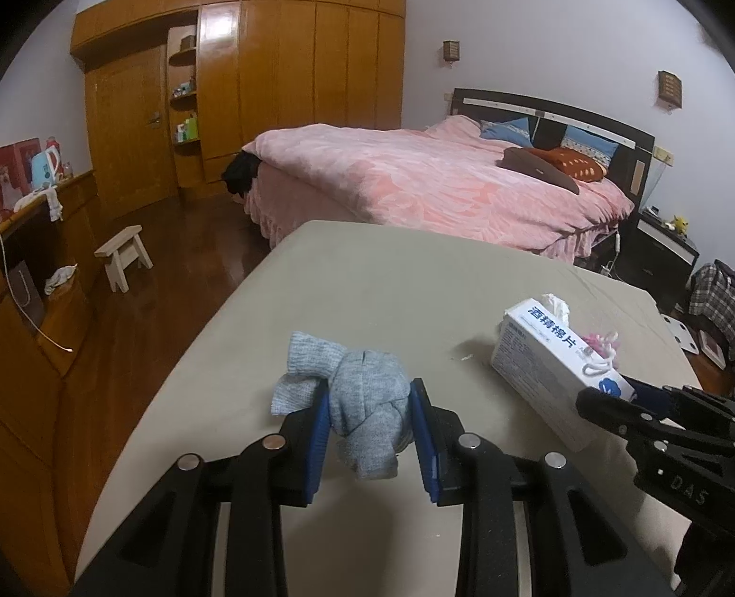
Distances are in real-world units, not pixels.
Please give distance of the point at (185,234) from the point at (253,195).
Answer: approximately 72.9 cm
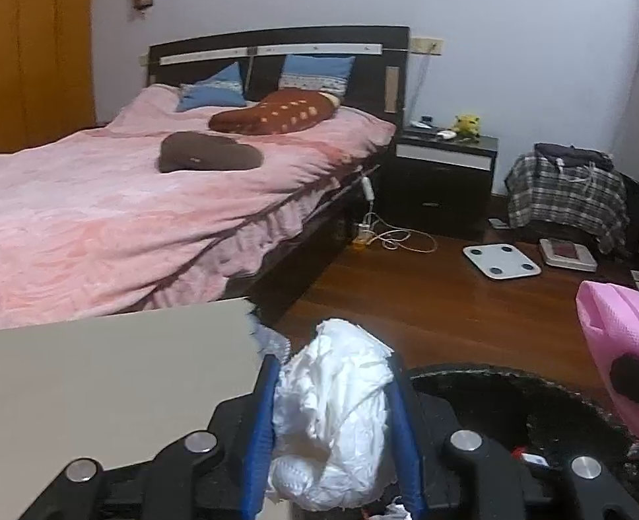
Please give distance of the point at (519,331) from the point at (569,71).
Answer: approximately 138.5 cm
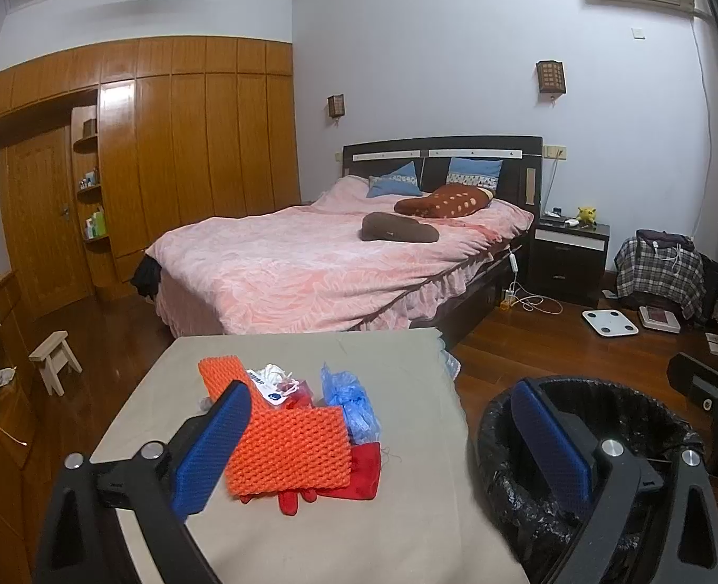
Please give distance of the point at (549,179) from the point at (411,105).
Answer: approximately 129.3 cm
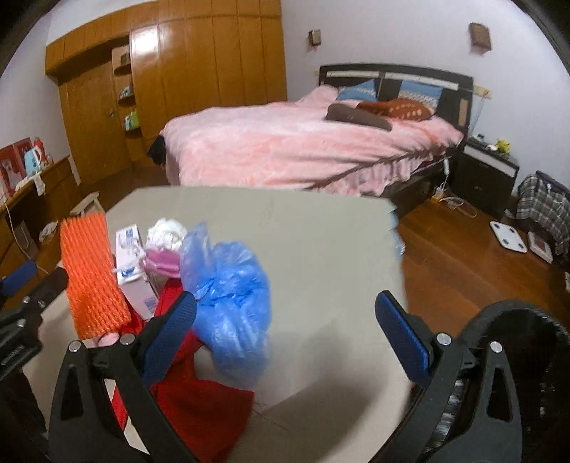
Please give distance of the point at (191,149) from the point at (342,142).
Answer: approximately 49.6 cm
